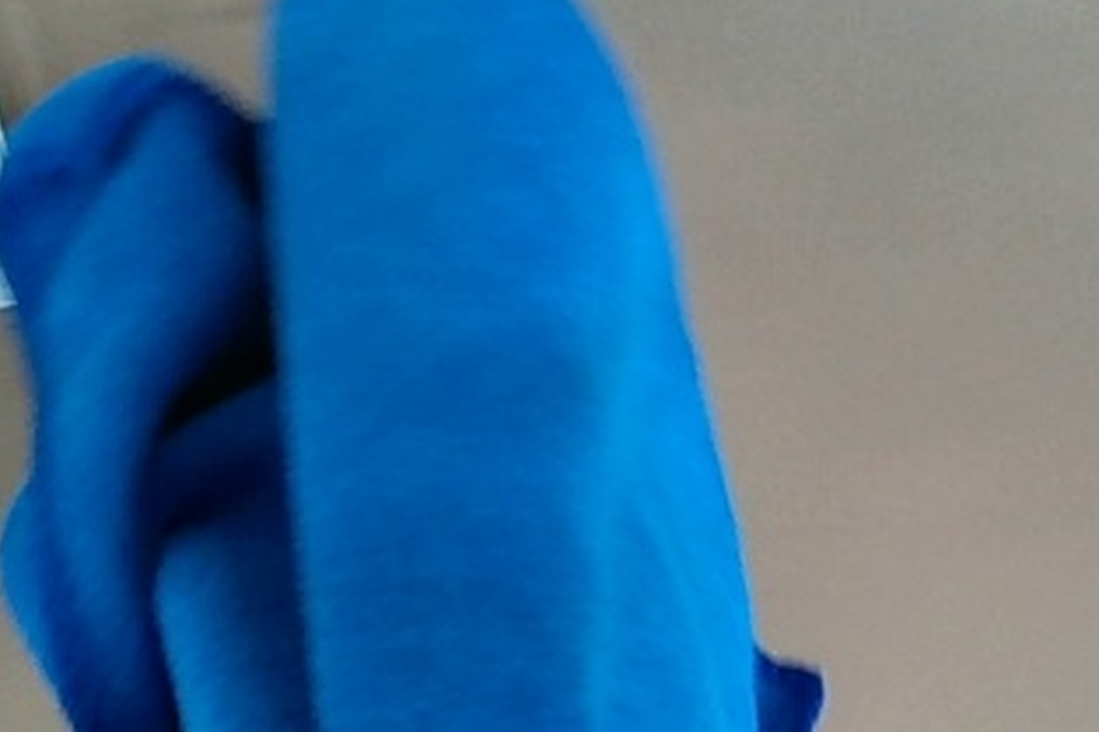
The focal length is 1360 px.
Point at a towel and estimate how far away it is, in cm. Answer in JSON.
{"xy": [376, 572], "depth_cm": 11.9}
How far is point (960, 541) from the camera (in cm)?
52.0
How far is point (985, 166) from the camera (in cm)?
45.8
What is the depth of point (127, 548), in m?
0.138
